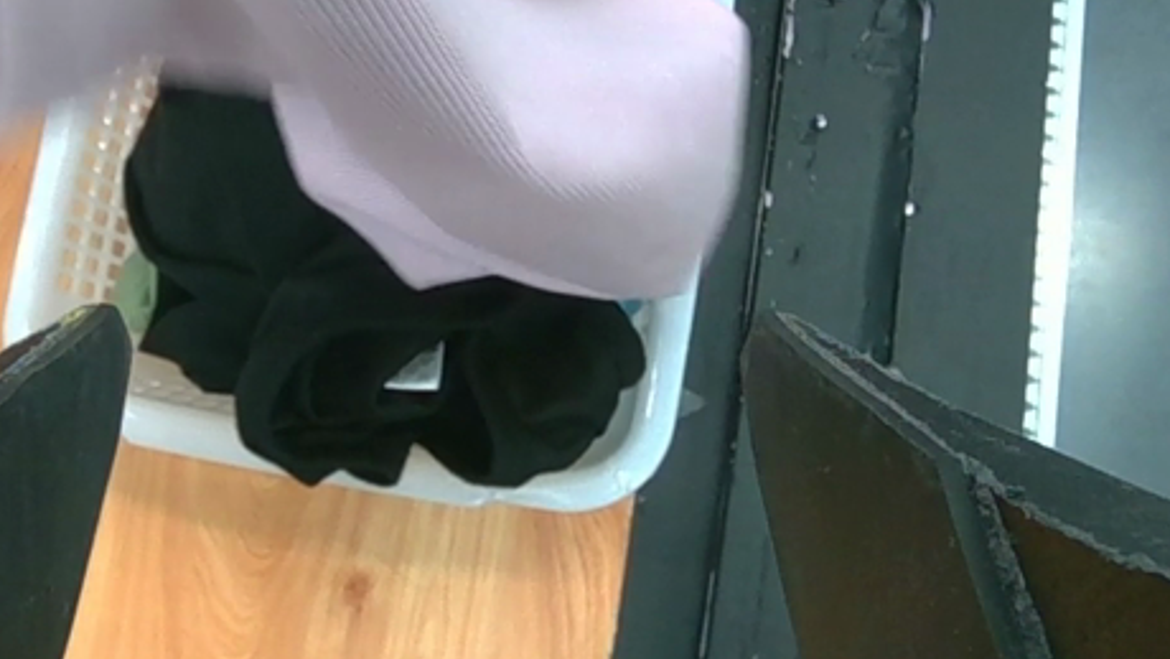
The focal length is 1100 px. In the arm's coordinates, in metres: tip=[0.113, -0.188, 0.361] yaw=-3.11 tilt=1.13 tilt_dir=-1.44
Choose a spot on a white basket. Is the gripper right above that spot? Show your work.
White basket: at (75, 240)
Going straight down, the gripper lands at: (573, 429)
Error right in the picture ~ -0.209 m
Error up in the picture ~ 0.078 m
Picture right, in the arm's axes = (cos(yaw), sin(yaw)) = (cos(-3.11), sin(-3.11)) = (-1.000, -0.032)
Picture up, in the arm's axes = (-sin(yaw), cos(yaw)) = (0.032, -1.000)
Move = error right * picture right + error up * picture up = -0.209 * (-1.000, -0.032) + 0.078 * (0.032, -1.000) = (0.211, -0.071) m
Goal = tip + move = (0.113, -0.188) + (0.211, -0.071) = (0.324, -0.259) m
Distance to move = sqrt(0.211**2 + (-0.071)**2) = 0.223 m
Lined up (within 0.02 m)? 0.223 >= 0.02, so no
